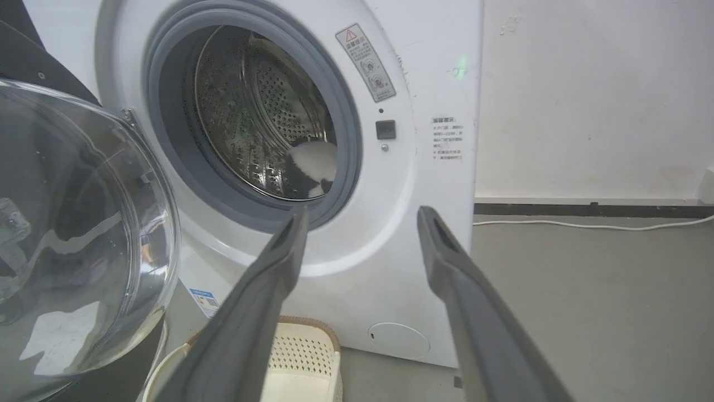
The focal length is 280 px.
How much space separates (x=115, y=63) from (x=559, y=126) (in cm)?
95.0

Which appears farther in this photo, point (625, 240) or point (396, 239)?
point (625, 240)

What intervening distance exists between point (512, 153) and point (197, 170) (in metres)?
0.798

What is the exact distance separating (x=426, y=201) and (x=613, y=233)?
0.774 m

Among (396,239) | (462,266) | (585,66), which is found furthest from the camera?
(585,66)

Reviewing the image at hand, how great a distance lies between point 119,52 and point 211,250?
1.139ft

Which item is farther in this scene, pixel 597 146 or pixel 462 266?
pixel 597 146

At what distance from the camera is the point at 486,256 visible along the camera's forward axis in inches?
29.96

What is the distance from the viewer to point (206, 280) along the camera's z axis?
1.937ft

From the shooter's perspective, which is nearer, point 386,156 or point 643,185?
point 386,156

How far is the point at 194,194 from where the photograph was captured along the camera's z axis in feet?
1.577

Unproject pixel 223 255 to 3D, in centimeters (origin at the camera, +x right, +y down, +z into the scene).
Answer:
(-24.9, 10.7, 52.2)

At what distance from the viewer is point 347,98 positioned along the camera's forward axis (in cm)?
30.9

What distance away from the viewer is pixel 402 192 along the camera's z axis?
34.9 cm

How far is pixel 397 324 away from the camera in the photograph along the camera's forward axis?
47.6cm

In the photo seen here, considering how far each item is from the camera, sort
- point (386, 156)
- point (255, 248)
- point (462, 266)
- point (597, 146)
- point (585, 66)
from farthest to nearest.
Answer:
point (597, 146) → point (585, 66) → point (255, 248) → point (386, 156) → point (462, 266)

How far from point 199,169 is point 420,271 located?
406 millimetres

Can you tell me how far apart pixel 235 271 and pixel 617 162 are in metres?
0.991

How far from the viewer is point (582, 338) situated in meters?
0.528

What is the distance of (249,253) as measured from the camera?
515mm

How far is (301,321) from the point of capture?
0.502m

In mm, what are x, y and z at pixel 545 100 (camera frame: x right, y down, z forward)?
(497, -257, 688)

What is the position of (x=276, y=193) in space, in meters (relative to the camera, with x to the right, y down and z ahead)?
(-0.160, -0.013, 0.569)
